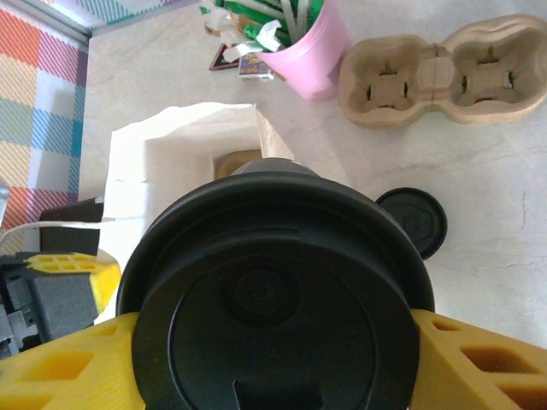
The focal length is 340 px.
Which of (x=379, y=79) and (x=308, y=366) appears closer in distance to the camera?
(x=308, y=366)

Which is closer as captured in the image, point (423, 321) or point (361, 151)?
point (423, 321)

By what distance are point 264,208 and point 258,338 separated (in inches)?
1.20

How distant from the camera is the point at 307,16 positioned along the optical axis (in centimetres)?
36.7

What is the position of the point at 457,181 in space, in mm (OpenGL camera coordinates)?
(236, 31, -419)

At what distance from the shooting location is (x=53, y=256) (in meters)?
0.257

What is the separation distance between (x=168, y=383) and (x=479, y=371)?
0.066 metres

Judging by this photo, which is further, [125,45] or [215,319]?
[125,45]

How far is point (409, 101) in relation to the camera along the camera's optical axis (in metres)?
0.415

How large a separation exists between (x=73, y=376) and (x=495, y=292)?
44.9 centimetres

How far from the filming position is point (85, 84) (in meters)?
0.825

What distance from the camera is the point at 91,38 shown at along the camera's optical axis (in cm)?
76.8

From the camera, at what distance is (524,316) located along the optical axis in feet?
1.241

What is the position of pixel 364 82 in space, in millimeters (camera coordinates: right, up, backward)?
(125, 163, -439)

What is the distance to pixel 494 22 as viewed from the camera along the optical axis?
353mm

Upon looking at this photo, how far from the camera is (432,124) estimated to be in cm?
43.6

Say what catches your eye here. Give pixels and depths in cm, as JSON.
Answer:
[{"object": "takeout coffee", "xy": [273, 290], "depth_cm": 7.6}]
